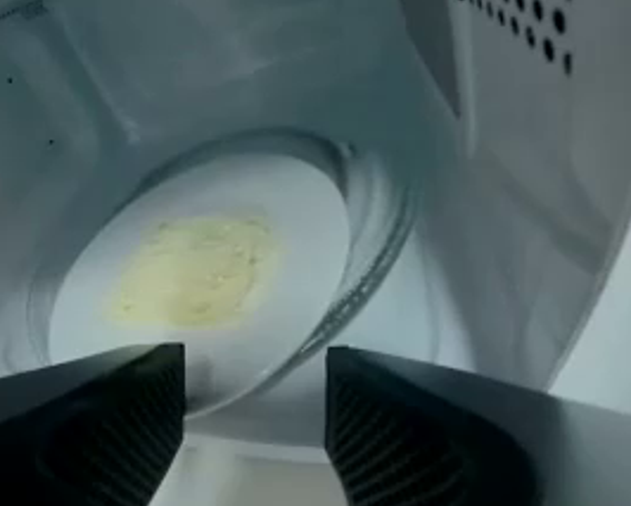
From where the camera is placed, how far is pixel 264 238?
164 mm

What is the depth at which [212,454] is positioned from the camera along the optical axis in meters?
0.17

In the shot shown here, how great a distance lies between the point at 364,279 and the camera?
0.15 metres

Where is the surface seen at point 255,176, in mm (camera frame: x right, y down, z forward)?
(-34, -43, 201)

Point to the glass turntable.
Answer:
[378,217]

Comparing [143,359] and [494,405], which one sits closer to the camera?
[494,405]

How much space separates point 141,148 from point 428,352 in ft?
1.00

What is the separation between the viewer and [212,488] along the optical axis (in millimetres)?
157

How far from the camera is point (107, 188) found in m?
0.27

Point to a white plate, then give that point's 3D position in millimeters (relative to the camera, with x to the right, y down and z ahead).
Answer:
(259, 207), at (-28, -22, 178)

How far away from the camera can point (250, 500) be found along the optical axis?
0.15m

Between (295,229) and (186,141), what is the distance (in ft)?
0.61

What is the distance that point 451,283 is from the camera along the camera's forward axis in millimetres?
130

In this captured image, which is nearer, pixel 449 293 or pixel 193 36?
pixel 449 293

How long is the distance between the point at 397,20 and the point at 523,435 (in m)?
0.25

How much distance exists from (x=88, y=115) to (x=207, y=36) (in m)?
0.15

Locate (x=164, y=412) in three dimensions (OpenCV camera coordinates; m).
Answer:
(-0.042, 0.049, 0.099)

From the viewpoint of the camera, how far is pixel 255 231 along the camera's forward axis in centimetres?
16.9

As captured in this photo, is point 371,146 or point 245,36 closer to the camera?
point 371,146
